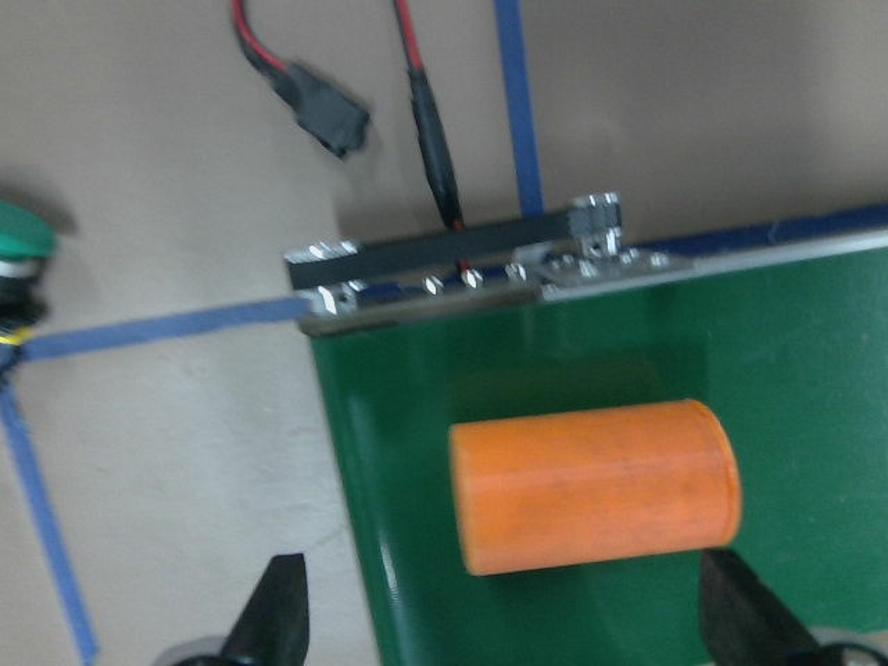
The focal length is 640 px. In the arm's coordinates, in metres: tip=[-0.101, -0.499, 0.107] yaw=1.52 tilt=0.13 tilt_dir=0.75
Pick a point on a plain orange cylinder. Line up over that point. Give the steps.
Plain orange cylinder: pixel (625, 482)
Spot straight below the gripper: (478, 501)
Offset right in the image ≈ 0.046 m
Offset up in the image ≈ 0.003 m
Image right, in the arm's axes = (cos(yaw), sin(yaw)) = (cos(1.52), sin(1.52)) = (0.051, 0.999)
Image up, in the arm's axes = (-sin(yaw), cos(yaw)) = (-0.999, 0.051)
Move = offset right × image right + offset up × image up = 0.046 × (0.051, 0.999) + 0.003 × (-0.999, 0.051) = (-0.001, 0.046) m
Goal = tip + move = (-0.101, -0.499) + (-0.001, 0.046) = (-0.102, -0.453) m
Length of the move = √((-0.001)² + 0.046²) = 0.046 m
Already lined up (within 0.02 m)? 0.046 ≥ 0.02, so no
